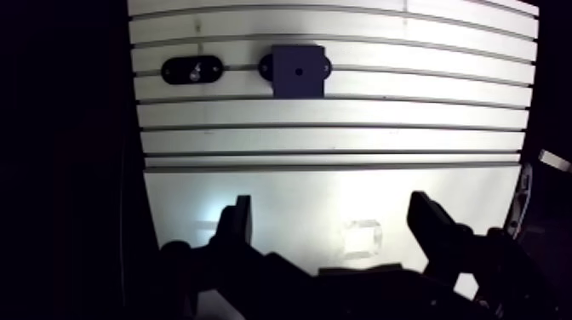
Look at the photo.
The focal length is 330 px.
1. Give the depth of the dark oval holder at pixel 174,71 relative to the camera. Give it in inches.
It's 19.7 inches away.
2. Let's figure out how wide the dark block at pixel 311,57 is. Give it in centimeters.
That'd be about 7.4 centimeters.
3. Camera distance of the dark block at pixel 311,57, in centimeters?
The dark block at pixel 311,57 sits about 44.5 centimeters away.
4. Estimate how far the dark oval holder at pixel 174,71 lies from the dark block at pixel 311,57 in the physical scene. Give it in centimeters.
I get 22.2 centimeters.
